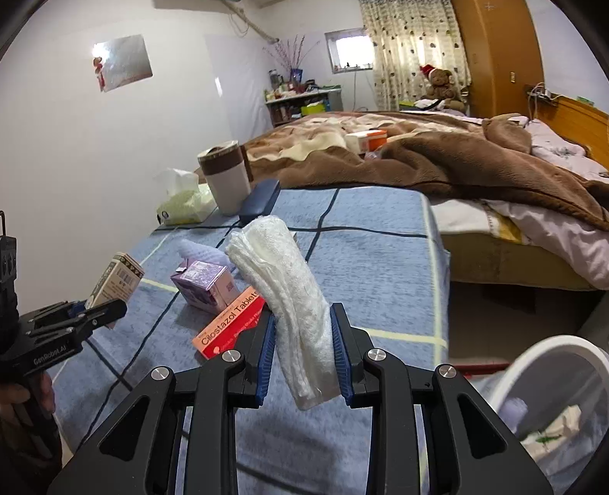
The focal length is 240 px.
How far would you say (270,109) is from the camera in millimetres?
2228

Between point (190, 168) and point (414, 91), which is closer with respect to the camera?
point (190, 168)

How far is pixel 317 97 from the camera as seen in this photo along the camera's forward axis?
2073mm

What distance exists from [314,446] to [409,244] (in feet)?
0.83

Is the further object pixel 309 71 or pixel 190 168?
pixel 309 71

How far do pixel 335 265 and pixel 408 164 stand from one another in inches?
18.37

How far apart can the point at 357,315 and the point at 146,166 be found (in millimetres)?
1525

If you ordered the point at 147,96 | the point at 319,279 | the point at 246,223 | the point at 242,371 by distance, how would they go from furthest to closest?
the point at 147,96
the point at 246,223
the point at 319,279
the point at 242,371

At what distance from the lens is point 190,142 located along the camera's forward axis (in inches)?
57.72

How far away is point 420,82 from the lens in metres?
1.77

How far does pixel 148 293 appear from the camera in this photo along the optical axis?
31.2cm

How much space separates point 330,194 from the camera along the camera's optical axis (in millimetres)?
440

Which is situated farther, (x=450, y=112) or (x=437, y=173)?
(x=450, y=112)

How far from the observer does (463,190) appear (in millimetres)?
520

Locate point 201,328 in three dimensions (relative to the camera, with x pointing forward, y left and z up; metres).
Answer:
(0.245, 0.118, -0.093)

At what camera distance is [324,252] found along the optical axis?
0.31m

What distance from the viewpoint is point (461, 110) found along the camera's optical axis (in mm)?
1640

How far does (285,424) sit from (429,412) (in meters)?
0.14

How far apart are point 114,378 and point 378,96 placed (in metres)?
2.74

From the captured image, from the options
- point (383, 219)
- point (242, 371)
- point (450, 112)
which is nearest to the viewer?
point (242, 371)

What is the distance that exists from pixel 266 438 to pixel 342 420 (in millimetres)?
62

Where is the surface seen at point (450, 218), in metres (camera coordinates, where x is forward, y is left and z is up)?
(0.497, -0.354, 0.071)

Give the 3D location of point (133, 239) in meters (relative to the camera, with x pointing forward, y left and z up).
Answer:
(1.182, 1.039, 0.056)
